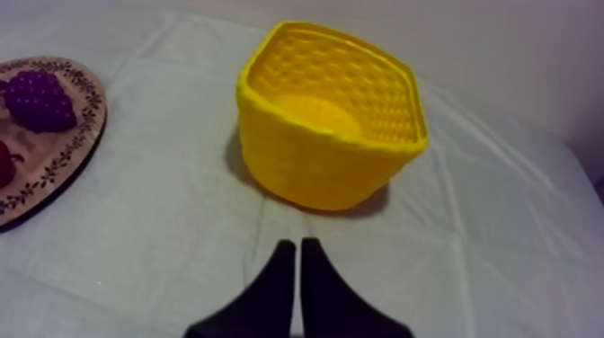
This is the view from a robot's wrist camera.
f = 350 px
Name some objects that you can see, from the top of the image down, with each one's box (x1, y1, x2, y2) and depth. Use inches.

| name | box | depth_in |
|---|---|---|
| yellow basket | [237, 22, 428, 210] | 17.9 |
| decorative plate | [0, 57, 107, 232] | 10.9 |
| purple grape bunch | [0, 70, 76, 132] | 11.1 |

